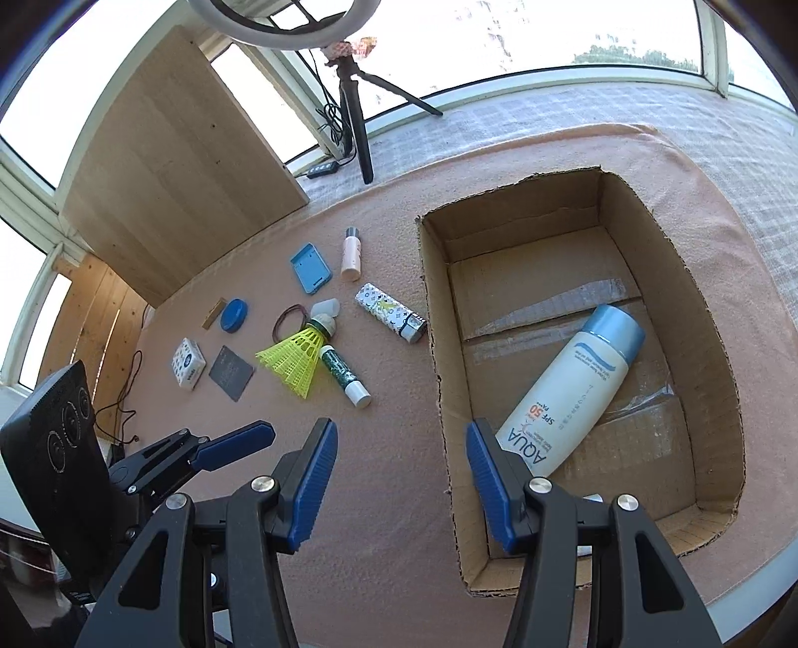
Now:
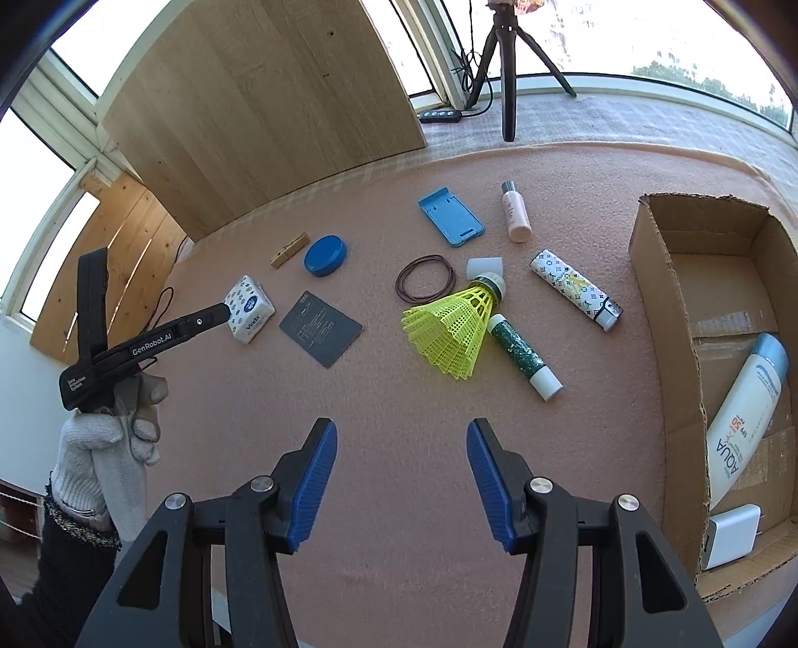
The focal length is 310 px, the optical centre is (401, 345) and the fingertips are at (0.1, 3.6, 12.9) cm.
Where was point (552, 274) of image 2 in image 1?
[368, 304]
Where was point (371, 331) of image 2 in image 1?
[258, 371]
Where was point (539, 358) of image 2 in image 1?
[352, 375]
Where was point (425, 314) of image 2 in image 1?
[261, 357]
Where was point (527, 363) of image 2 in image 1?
[341, 380]
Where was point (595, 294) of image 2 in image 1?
[400, 314]
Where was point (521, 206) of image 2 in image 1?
[355, 248]
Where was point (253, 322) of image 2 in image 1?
[191, 374]
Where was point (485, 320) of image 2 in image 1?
[312, 352]
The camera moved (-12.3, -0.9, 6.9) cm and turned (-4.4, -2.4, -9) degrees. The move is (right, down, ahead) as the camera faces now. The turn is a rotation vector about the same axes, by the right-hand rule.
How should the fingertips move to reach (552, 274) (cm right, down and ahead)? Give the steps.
Match in image 1: (368, 304)
Lens distortion: too large to triangulate
Depth by eye ≈ 20.5 cm
Right of the camera ≈ 11.2 cm
Down from the camera ≈ -5.3 cm
From the fingertips = (right, down, depth) - fingertips = (11.2, -5.3, 20.5) - (0.1, 3.6, 12.9) = (11.1, -8.9, 7.6) cm
Is that point where the fingertips would close? no
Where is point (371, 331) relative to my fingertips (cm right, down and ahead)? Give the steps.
Match in image 1: (258, 371)
Lens distortion: too large to triangulate
Depth by eye ≈ 26.0 cm
Right of the camera = (x - centre x) × depth / focal length = (371 - 401) × 26.0 / 310 = -2.5 cm
Down from the camera = (y - centre y) × depth / focal length = (331 - 345) × 26.0 / 310 = -1.2 cm
From the fingertips = (right, down, depth) - fingertips = (-2.5, -1.2, 26.0) - (0.1, 3.6, 12.9) = (-2.6, -4.8, 13.1) cm
Is that point where the fingertips would close? no
